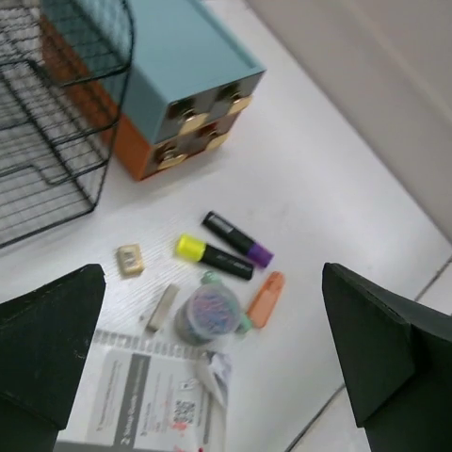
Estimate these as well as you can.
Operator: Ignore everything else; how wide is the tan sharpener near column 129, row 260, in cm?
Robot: 2.9cm
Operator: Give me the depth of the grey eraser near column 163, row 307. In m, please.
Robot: 0.412m
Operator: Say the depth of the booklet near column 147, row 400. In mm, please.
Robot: 370mm
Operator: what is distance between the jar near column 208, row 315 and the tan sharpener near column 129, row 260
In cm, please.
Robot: 11.1cm
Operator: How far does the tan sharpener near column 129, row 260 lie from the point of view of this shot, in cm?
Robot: 41.9cm
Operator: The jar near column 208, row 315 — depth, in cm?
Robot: 39.2cm
